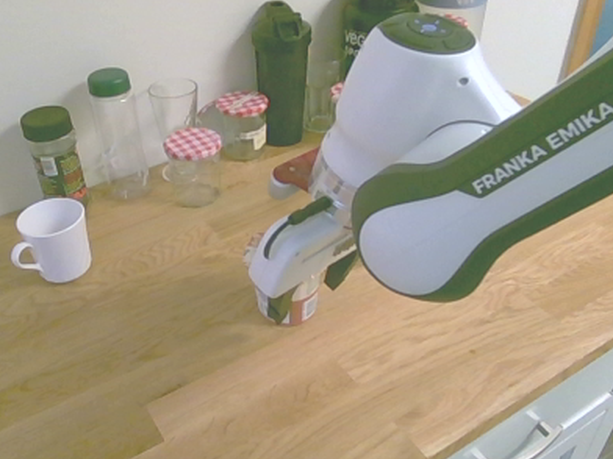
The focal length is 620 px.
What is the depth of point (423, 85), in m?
0.430
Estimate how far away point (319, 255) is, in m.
0.573
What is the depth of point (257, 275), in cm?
56.3
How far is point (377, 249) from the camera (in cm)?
40.2
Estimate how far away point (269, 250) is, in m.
0.527
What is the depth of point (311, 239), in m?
0.532
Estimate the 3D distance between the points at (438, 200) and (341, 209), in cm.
16.6
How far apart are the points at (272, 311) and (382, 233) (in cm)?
29.2
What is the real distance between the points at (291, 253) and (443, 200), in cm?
18.2
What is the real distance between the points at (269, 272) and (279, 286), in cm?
1.9
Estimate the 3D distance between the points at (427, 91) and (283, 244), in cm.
17.4
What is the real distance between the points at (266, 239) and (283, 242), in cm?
1.8
